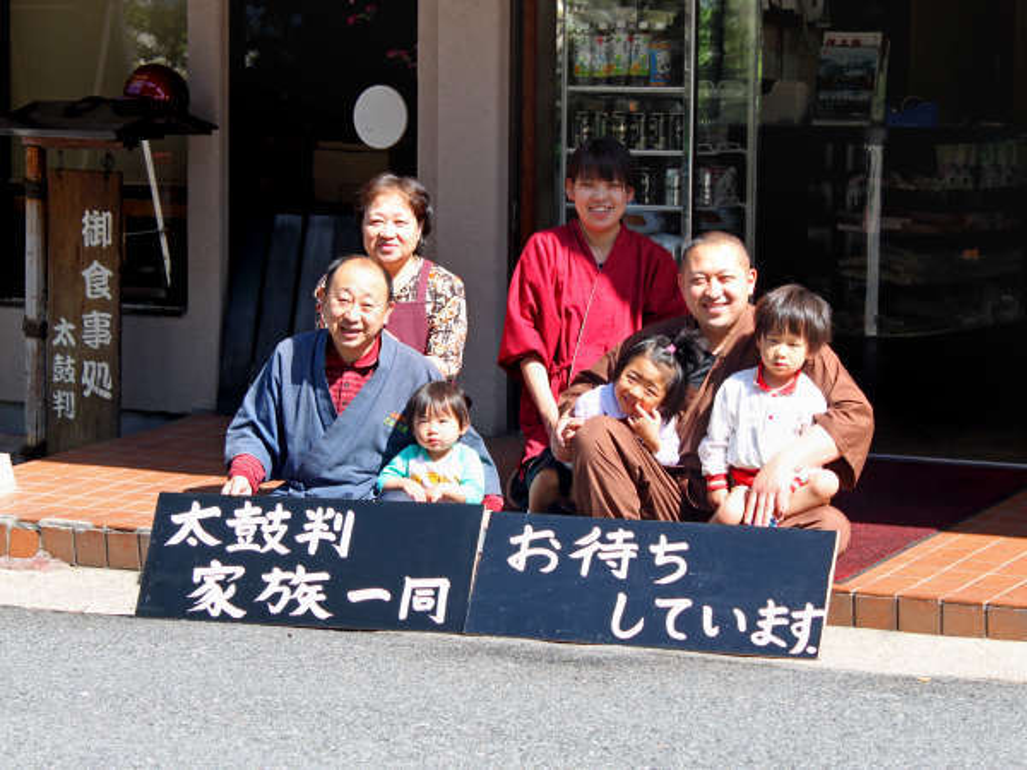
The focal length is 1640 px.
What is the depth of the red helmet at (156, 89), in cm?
841.4
